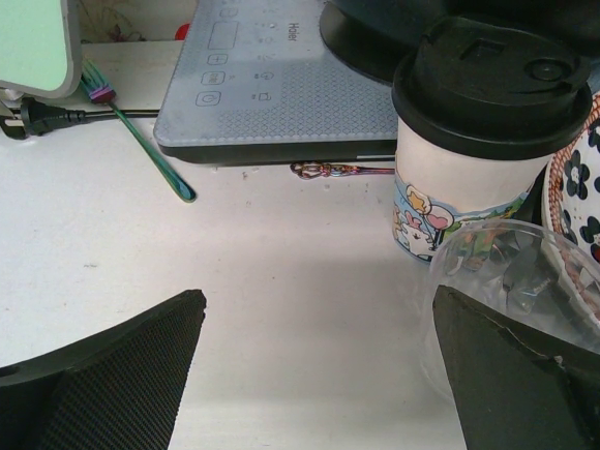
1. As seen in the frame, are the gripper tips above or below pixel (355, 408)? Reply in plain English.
The gripper tips appear above pixel (355, 408) in the frame.
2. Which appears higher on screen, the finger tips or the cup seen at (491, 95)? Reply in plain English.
The cup seen at (491, 95) is higher in the picture.
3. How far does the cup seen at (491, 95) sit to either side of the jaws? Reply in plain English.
Seen from the wrist camera, the cup seen at (491, 95) is offset from the fingertips by 0.076 meters to the right.
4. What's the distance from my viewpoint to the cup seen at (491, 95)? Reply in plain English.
The camera depth at the cup seen at (491, 95) is 0.163 meters.
